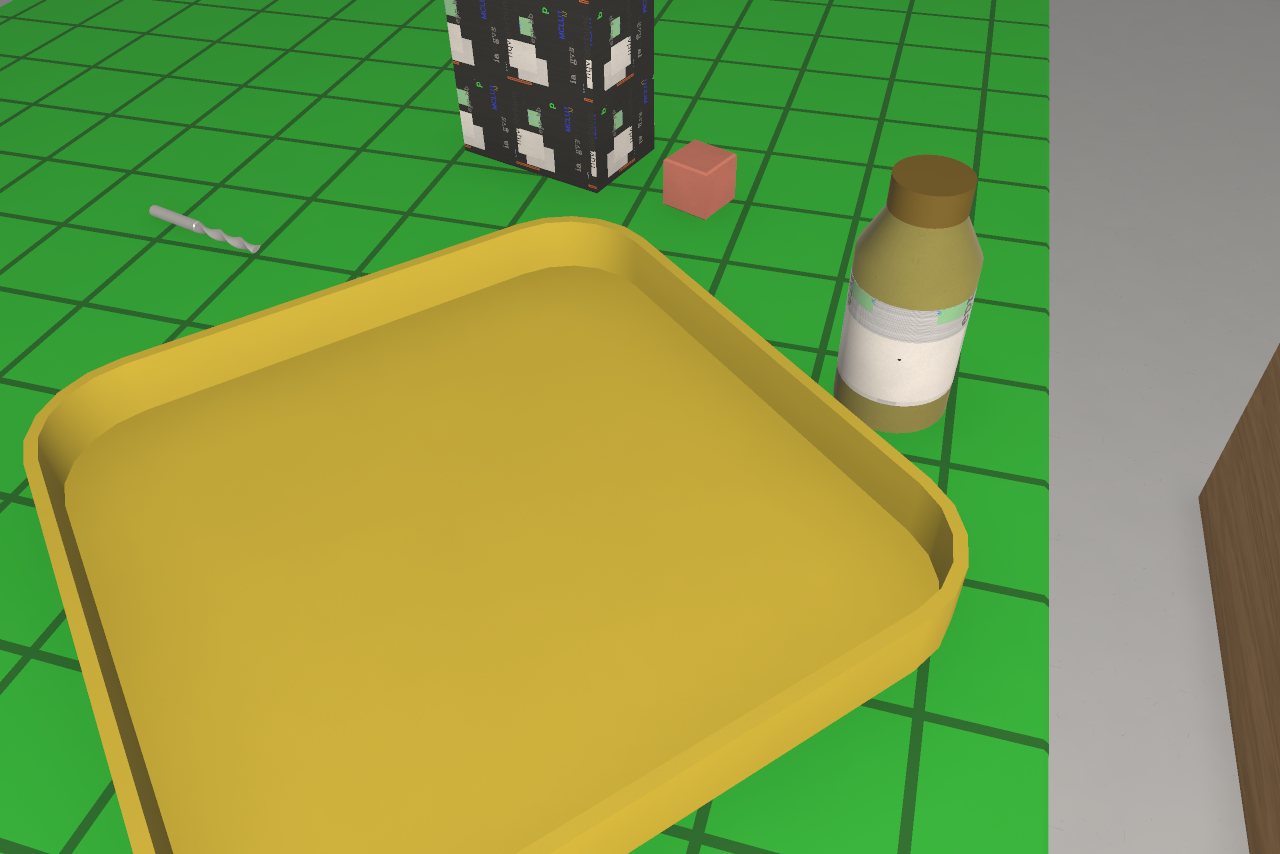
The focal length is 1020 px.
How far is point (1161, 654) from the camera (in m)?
1.078
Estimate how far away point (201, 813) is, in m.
0.302
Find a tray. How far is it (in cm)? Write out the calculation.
Pixel: (475, 557)
Edges: (90, 701), (878, 435)
Size in the image = sqrt((878 - 90)**2 + (701 - 435)**2) = 832 px
True size ~ 27.4 cm
Depth = focal length * true size / size in the image = 1020 * 27.4 / 832 = 33.6 cm
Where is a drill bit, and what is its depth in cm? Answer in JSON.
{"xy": [200, 228], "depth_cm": 53.6}
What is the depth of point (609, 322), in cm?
47.4
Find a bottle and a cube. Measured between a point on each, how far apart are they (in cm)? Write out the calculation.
Bottle: pixel (910, 297), depth ~ 37.5 cm
Cube: pixel (699, 179), depth ~ 52.8 cm
Gap across the image ~ 10.6 cm
Depth gap = 52.8 - 37.5 = 15.3 cm
Distance = sqrt(gap across the image**2 + depth gap**2) = sqrt(10.6**2 + 15.3**2) = 18.6 cm
